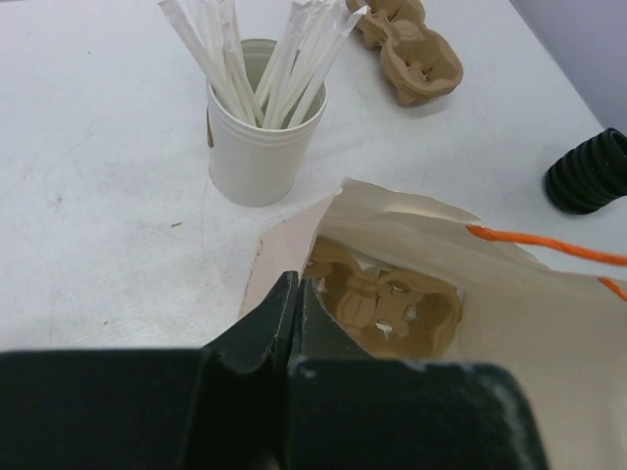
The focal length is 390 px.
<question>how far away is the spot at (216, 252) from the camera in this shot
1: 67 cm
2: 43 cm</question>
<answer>2: 43 cm</answer>
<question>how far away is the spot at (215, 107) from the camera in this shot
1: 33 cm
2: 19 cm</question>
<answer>1: 33 cm</answer>
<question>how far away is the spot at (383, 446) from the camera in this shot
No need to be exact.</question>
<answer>3 cm</answer>
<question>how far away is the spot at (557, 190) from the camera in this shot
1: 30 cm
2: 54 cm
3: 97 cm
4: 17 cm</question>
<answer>2: 54 cm</answer>
